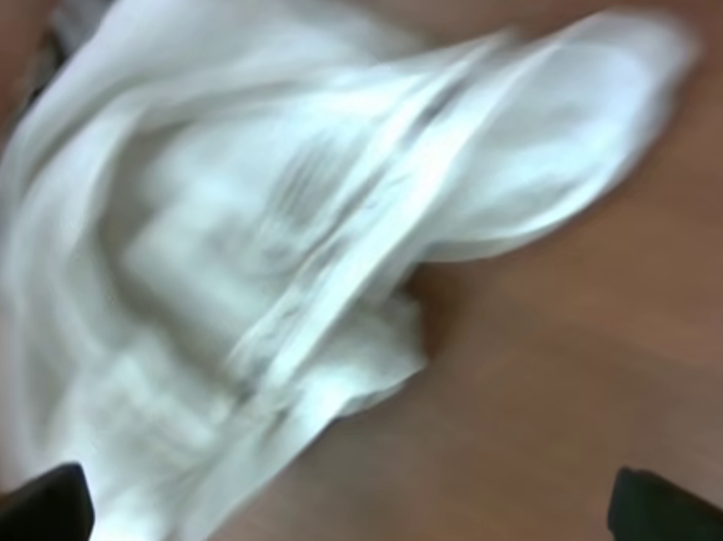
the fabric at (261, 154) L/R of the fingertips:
Left
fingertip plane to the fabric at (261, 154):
0.144 m
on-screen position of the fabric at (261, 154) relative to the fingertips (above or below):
Above
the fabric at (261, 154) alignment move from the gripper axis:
0.040 m to the left, 0.033 m up
